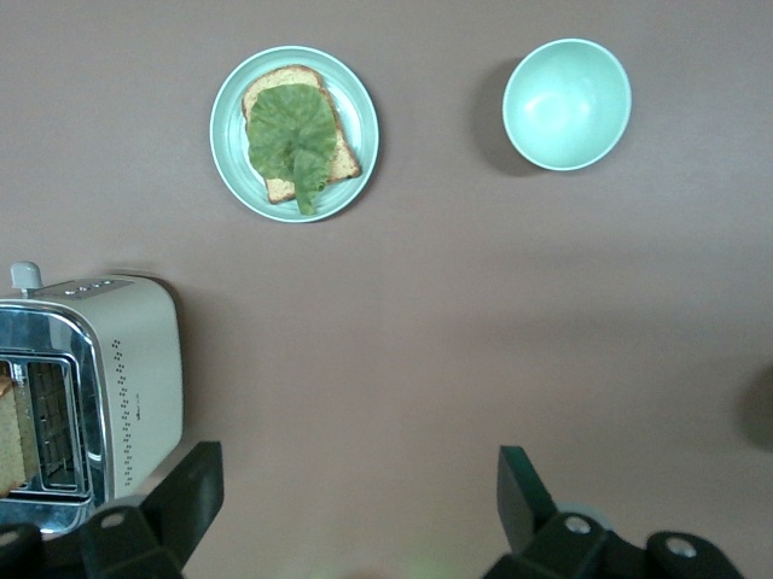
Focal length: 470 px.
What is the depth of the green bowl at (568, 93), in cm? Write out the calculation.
Actual span ≈ 13.5 cm
Opposite edges: (567, 39), (567, 170)
Span in pixels = 170 − 39 = 131 px
Distance = focal length × actual span / span in pixels = 470 × 13.5 / 131 = 48.4 cm
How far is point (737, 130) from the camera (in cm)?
54.7
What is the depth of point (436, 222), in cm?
58.0
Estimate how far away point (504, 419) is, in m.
0.63
